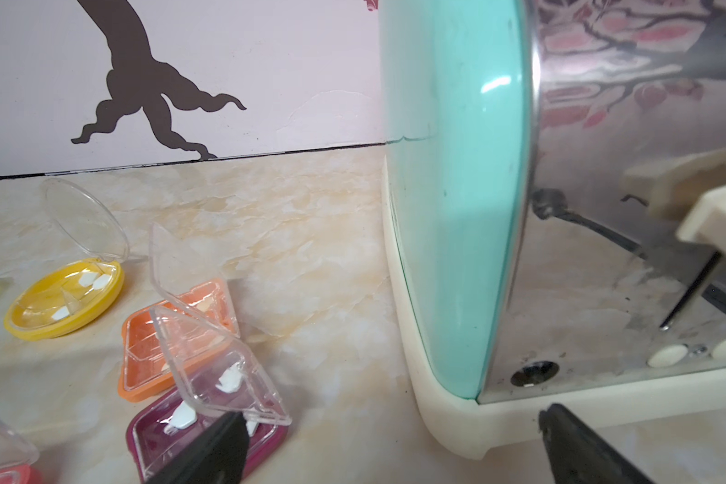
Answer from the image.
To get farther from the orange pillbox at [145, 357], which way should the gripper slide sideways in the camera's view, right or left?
right
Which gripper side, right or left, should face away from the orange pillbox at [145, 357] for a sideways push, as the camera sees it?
right
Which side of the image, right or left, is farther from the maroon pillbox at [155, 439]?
right
